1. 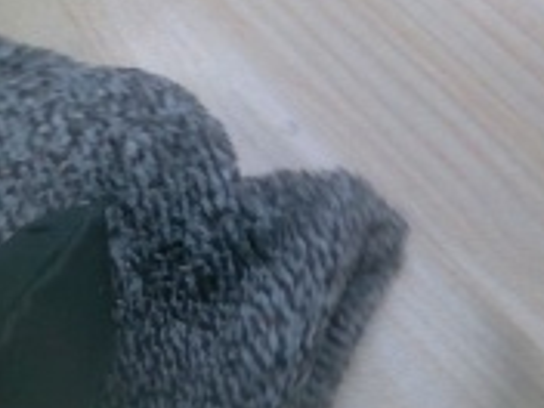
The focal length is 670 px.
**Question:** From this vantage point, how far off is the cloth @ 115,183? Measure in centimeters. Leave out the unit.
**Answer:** 9.8

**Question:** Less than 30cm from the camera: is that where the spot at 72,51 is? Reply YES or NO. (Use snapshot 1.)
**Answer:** YES.

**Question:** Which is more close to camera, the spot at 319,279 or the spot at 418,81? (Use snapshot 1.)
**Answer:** spot at 319,279

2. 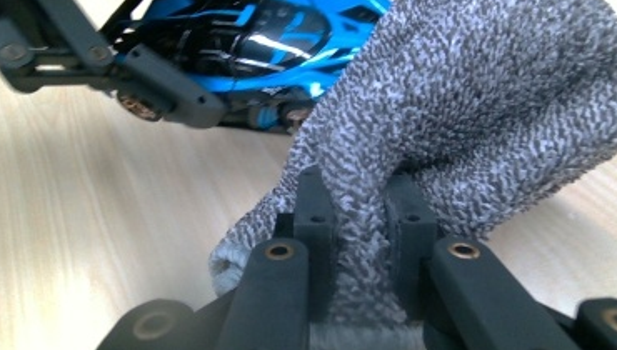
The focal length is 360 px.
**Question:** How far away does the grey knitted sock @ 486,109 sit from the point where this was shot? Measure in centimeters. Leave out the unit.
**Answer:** 8.9

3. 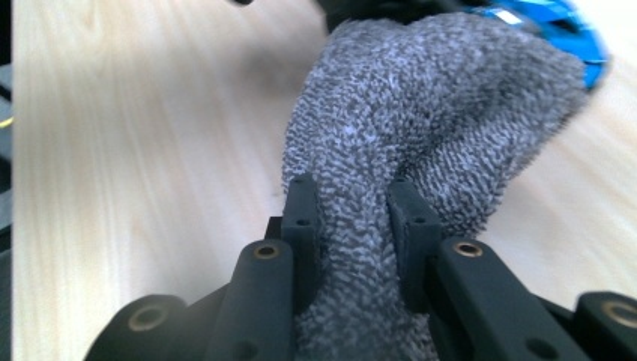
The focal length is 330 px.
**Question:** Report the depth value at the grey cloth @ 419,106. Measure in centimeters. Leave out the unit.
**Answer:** 9.6

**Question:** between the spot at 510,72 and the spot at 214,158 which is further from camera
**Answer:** spot at 214,158

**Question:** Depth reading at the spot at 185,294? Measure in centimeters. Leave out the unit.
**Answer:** 16.1

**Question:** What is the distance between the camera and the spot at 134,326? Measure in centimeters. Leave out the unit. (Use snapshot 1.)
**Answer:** 9.8

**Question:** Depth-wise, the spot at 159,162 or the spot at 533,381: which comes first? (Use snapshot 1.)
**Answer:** spot at 159,162

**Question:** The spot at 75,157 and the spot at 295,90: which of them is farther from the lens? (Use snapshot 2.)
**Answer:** spot at 75,157

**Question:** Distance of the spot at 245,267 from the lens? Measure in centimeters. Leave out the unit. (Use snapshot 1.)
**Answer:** 10.0

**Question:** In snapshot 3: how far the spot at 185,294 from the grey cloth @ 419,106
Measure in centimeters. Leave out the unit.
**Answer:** 13.9

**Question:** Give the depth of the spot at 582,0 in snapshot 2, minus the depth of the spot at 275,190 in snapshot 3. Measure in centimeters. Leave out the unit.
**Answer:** -9.9

